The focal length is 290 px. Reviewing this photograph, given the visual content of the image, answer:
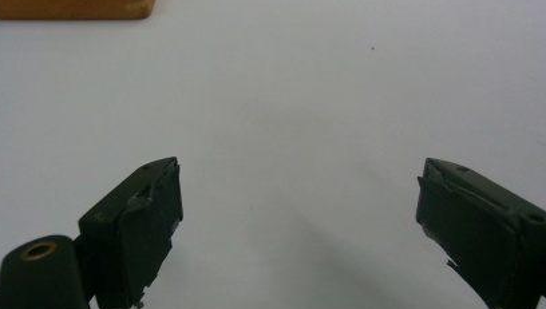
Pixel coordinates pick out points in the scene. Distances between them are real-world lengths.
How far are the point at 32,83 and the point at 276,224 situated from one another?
0.599 feet

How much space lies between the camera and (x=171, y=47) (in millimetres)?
215

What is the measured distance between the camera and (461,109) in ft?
0.64

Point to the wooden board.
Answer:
(71,7)

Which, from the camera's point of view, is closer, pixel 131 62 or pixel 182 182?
pixel 182 182

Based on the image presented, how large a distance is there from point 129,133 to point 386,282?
0.520ft

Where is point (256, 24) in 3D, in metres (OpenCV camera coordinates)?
(-0.013, -0.105, 0.235)

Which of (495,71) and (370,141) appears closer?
(370,141)

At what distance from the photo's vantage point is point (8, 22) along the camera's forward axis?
222 mm

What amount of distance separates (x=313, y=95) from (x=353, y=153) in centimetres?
4.9

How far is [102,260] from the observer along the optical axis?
6.3 centimetres

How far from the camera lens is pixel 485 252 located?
6.8 cm

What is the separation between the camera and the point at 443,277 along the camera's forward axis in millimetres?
135

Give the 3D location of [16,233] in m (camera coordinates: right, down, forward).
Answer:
(-0.121, 0.037, 0.137)

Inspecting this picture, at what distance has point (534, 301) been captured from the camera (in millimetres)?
63

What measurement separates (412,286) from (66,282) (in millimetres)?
134

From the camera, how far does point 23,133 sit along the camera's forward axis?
167 millimetres

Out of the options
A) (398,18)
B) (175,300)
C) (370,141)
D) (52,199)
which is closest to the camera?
(175,300)
